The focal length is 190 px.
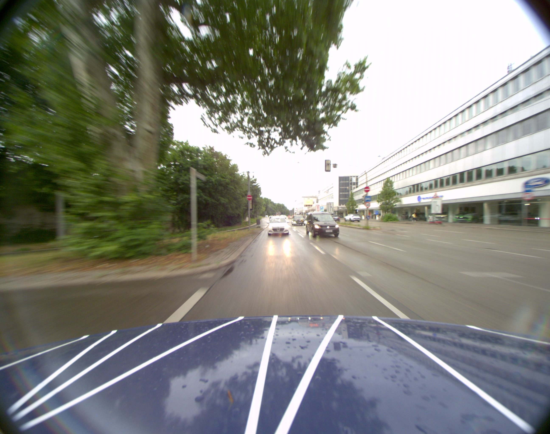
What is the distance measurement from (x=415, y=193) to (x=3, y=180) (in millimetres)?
50912

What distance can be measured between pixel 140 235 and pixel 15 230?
49.9 feet

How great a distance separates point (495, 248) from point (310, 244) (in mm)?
7964

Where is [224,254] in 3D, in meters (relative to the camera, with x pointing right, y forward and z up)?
(-2.15, 8.00, -1.48)

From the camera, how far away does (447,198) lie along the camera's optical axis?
94.2ft

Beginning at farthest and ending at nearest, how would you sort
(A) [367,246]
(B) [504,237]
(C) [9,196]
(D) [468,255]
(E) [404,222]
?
(E) [404,222] > (C) [9,196] > (B) [504,237] > (A) [367,246] > (D) [468,255]

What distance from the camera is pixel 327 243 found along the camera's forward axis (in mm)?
10925

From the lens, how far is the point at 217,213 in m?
25.8

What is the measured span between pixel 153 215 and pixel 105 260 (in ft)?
6.74

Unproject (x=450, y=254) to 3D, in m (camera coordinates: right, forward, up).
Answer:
(6.70, 7.42, -1.34)

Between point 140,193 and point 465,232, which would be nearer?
point 140,193

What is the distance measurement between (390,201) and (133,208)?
45.1 metres

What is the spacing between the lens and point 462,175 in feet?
92.4

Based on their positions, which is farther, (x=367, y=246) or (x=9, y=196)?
(x=9, y=196)

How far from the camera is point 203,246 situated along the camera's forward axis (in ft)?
33.6

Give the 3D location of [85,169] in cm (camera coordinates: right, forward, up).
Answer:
(-642, 651, 168)

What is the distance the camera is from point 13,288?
4.77 metres

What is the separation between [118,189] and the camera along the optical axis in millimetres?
6831

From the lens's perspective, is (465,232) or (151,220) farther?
(465,232)

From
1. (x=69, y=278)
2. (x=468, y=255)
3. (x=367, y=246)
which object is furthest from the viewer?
(x=367, y=246)

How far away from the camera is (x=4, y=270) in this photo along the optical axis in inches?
249

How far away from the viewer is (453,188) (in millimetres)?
27304

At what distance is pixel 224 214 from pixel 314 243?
2028 centimetres
